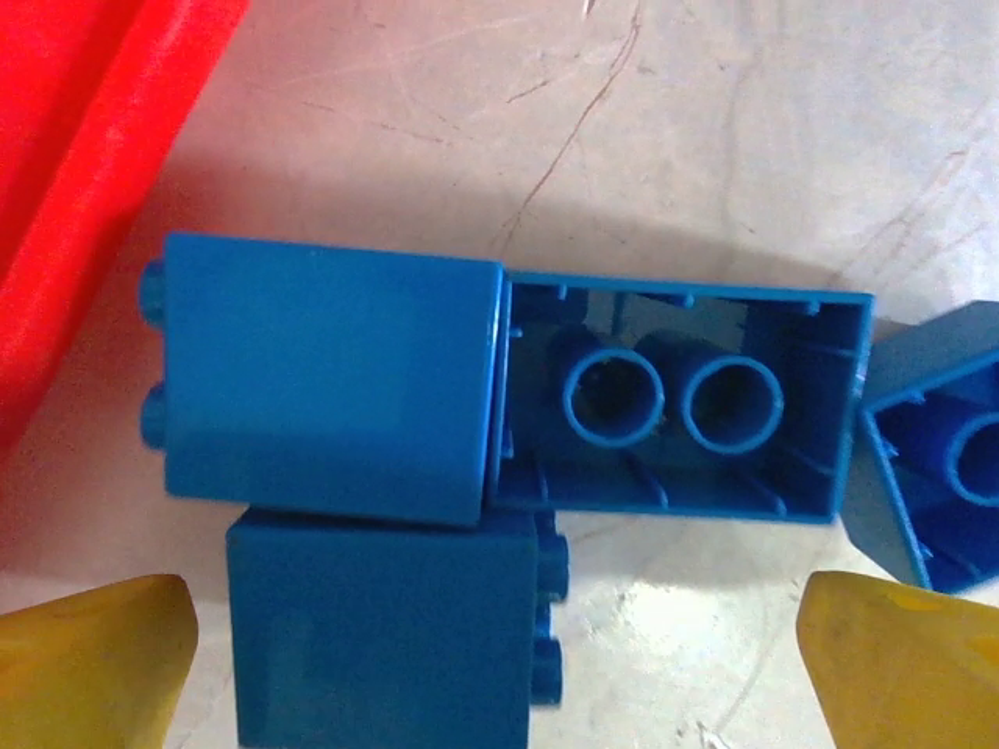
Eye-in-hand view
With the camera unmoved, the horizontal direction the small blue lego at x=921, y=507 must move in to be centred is left.
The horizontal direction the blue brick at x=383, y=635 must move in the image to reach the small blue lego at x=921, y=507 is right.
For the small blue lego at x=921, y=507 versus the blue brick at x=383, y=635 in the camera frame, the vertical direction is up.
